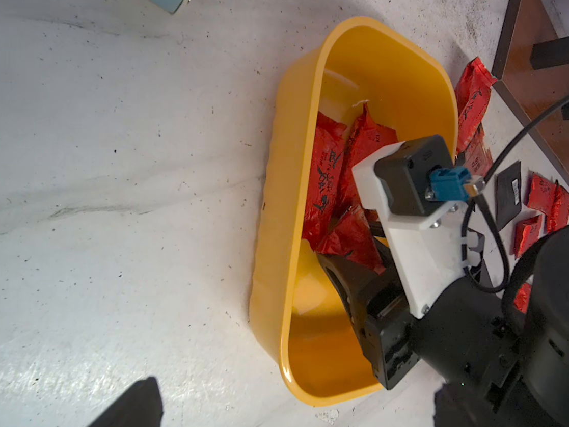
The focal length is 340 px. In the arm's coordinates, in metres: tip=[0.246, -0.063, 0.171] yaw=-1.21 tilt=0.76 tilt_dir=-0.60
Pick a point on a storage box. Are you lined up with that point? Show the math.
Storage box: at (276, 201)
Spot straight below the gripper: (151, 278)
Offset right in the image ~ 0.071 m
Offset up in the image ~ 0.045 m
Image right, in the arm's axes = (cos(yaw), sin(yaw)) = (cos(-1.21), sin(-1.21)) = (0.353, -0.936)
Image up, in the arm's axes = (-sin(yaw), cos(yaw)) = (0.936, 0.353)
Move = offset right * image right + offset up * image up = 0.071 * (0.353, -0.936) + 0.045 * (0.936, 0.353) = (0.067, -0.051) m
Target = tip + move = (0.246, -0.063) + (0.067, -0.051) = (0.313, -0.114) m
Length of the move = sqrt(0.067**2 + (-0.051)**2) = 0.084 m
Lined up (within 0.02 m)? 0.084 >= 0.02, so no
